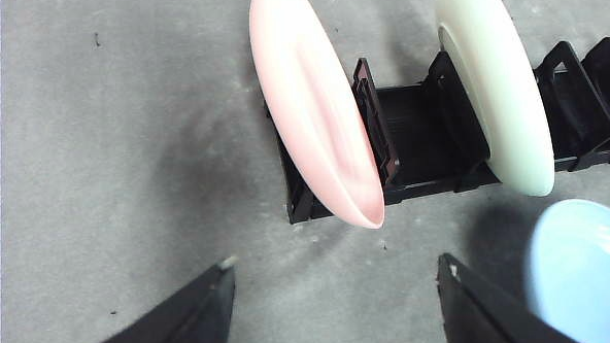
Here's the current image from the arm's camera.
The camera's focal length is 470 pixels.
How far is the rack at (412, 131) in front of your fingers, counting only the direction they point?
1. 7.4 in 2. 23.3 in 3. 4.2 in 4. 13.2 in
4. 13.2 in
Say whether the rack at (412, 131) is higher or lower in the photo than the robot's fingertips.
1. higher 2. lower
1. higher
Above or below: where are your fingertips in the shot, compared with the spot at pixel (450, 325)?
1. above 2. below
1. above
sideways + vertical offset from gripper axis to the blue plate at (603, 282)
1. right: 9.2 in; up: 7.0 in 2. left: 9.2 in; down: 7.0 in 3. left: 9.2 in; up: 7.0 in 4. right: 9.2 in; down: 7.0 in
4. right: 9.2 in; down: 7.0 in
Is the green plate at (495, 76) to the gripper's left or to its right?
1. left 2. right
2. right
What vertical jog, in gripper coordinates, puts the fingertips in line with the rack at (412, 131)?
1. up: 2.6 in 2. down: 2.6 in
2. down: 2.6 in
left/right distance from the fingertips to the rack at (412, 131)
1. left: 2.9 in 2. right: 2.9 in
2. right: 2.9 in
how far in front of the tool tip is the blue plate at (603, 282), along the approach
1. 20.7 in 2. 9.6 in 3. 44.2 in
2. 9.6 in
